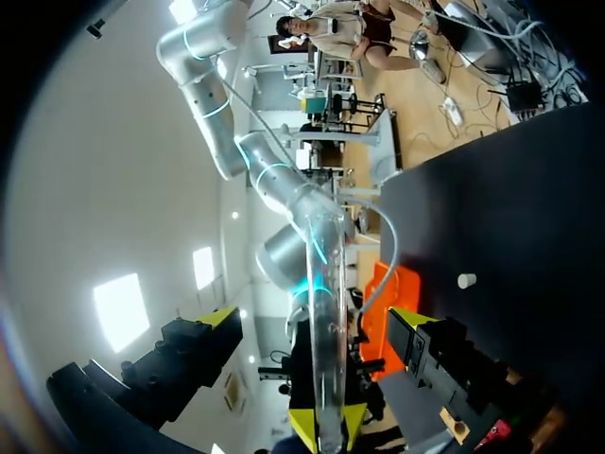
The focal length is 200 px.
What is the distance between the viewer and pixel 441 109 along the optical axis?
1.019m

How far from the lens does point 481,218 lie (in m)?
0.214

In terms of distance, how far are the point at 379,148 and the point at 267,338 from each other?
5.732 m

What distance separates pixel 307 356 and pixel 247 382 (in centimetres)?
517.8

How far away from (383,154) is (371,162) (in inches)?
16.48

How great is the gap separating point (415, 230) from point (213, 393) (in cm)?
372.5

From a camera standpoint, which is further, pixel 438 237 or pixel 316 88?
pixel 316 88

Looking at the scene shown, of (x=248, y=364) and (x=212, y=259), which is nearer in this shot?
(x=212, y=259)

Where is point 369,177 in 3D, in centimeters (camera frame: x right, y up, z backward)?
(85.5, 90.8, -287.4)

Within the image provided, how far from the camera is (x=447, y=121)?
1006mm

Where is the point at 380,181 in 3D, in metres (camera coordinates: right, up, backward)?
(0.796, 0.659, -2.207)

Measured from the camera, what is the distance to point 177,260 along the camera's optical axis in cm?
216.5

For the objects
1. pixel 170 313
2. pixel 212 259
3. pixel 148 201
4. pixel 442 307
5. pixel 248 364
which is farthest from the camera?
pixel 248 364

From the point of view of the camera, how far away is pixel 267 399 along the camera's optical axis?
3912 millimetres

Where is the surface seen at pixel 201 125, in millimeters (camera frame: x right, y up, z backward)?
(-280, 283, -393)

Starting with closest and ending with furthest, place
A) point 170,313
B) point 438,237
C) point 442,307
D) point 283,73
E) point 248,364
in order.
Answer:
point 442,307 < point 438,237 < point 170,313 < point 248,364 < point 283,73

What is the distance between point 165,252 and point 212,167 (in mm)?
1920

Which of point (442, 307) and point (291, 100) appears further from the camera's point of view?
point (291, 100)

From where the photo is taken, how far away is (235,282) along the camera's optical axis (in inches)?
164.06

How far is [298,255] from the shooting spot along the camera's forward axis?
33.1 cm

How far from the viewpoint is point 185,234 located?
2.406 metres

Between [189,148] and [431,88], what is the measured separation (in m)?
3.044

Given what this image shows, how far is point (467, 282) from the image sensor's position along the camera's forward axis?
22.2cm
